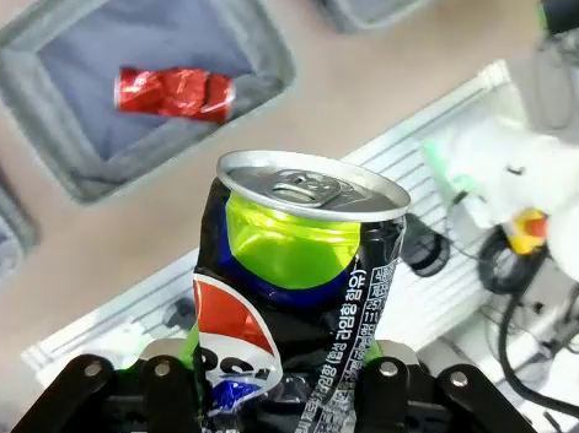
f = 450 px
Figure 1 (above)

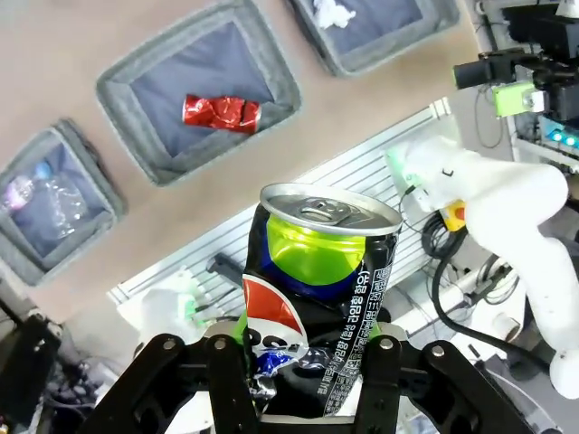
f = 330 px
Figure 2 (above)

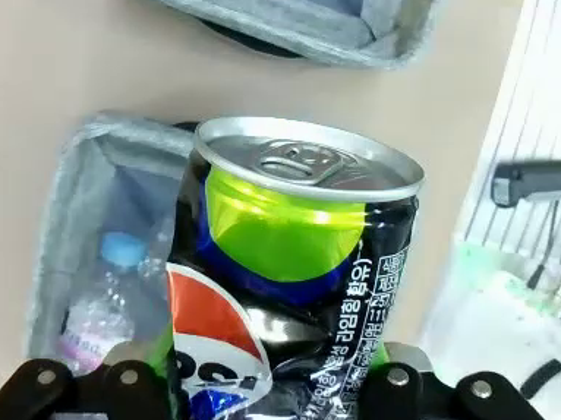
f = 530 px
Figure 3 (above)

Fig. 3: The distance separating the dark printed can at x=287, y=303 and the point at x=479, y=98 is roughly 0.475 m.
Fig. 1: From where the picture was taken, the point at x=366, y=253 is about 0.112 m away.
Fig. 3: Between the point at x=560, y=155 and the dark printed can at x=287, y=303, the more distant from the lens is the point at x=560, y=155.
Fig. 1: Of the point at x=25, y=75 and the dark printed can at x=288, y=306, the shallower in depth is the dark printed can at x=288, y=306.
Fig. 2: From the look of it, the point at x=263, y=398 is 0.119 m from the camera.
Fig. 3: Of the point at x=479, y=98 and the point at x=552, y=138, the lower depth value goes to the point at x=479, y=98.
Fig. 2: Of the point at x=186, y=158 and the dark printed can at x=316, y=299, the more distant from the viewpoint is the point at x=186, y=158.
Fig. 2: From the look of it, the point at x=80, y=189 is 0.515 m from the camera.
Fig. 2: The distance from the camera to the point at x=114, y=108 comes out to 0.496 m.
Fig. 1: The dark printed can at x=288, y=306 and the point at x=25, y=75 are 0.476 m apart.
